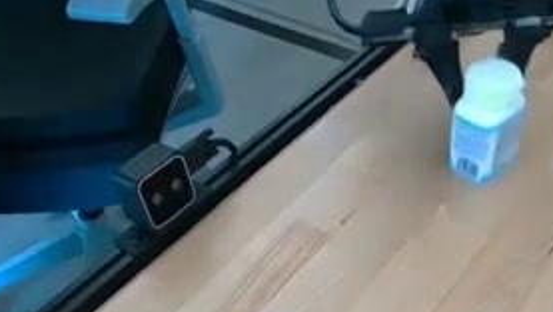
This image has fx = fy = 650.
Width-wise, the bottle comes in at 0.05 meters.
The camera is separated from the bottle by 0.47 meters.
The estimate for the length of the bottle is 0.09 meters.
